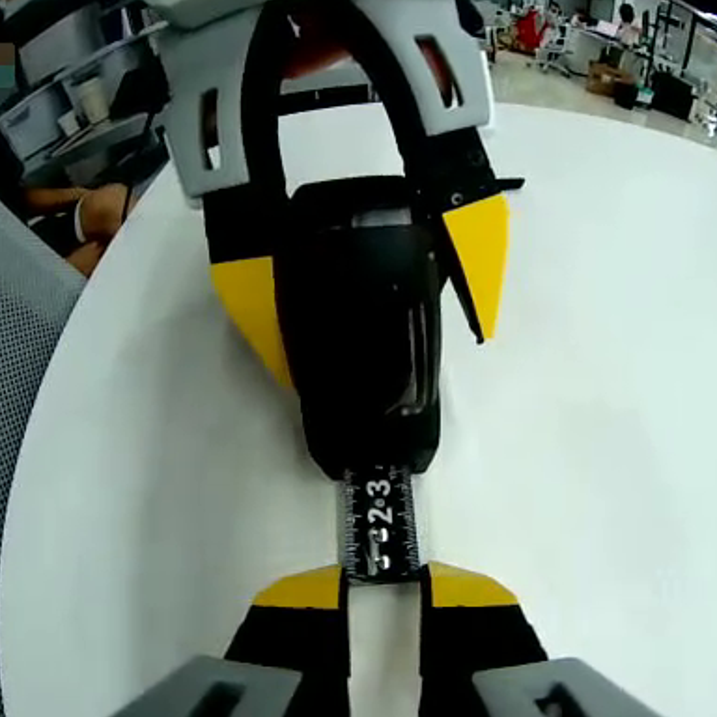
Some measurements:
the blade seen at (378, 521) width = 2 cm
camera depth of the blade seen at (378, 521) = 12 cm
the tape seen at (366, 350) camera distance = 10 cm
